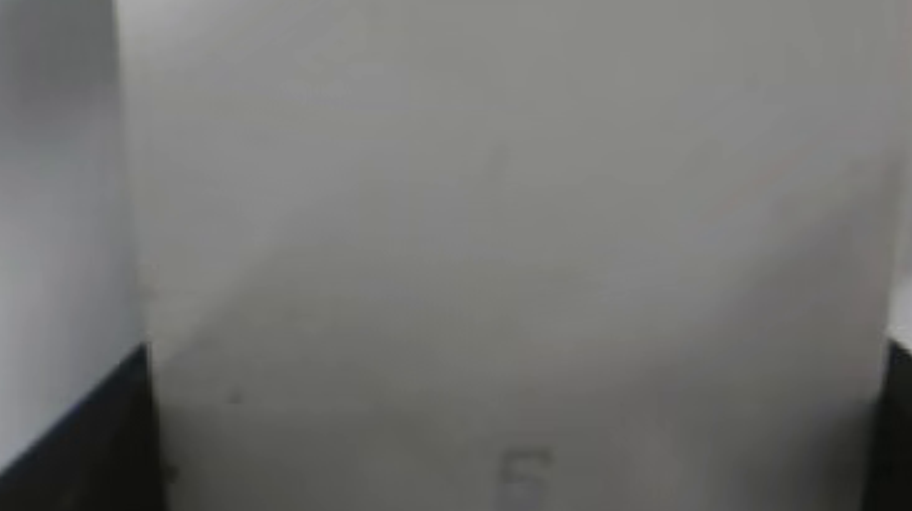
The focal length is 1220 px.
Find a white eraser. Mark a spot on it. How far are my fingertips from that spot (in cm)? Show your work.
Where the fingertips would meet: pixel (512, 415), depth ≈ 12.1 cm
White eraser: pixel (519, 158), depth ≈ 9.2 cm
Ahead = object depth − fingertip depth = 9.2 − 12.1 = -2.9 cm
Right of the fingertips ≈ 0.1 cm
Down from the fingertips ≈ -2.6 cm
Total distance = √(ahead² + right² + down²) = √((-2.9)² + 0.1² + (-2.6)²) = 3.9 cm
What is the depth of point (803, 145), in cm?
9.3
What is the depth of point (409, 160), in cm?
9.2
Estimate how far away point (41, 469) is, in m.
0.090
